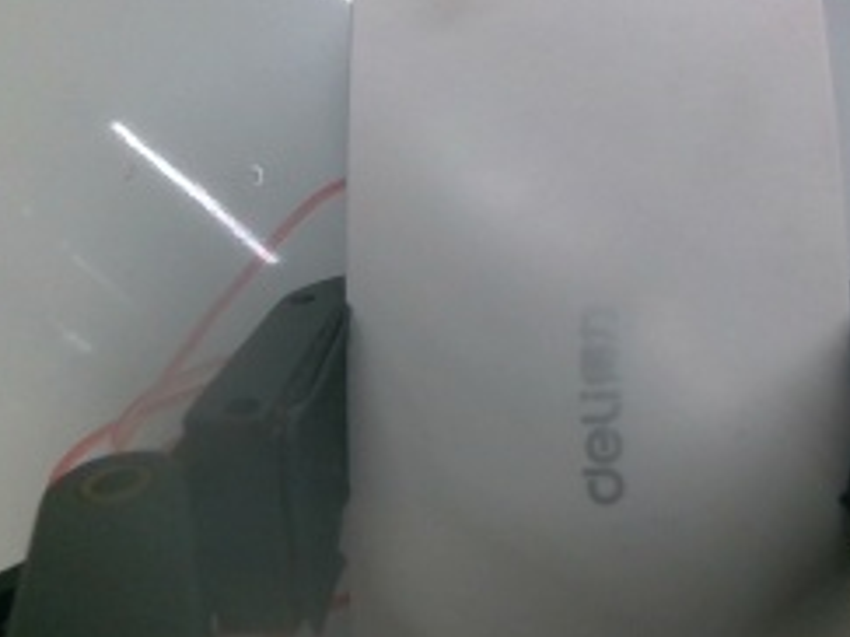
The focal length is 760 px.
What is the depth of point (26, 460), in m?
0.126
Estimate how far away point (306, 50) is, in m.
0.130
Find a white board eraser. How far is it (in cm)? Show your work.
Location: (603, 540)
Opposite edges: (351, 304), (848, 304)
Size in pixels = 848 - 351 = 497 px
Real size ~ 5.8 cm
Distance = focal length * real size / size in pixels = 760 * 5.8 / 497 = 8.9 cm
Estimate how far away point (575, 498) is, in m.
0.085
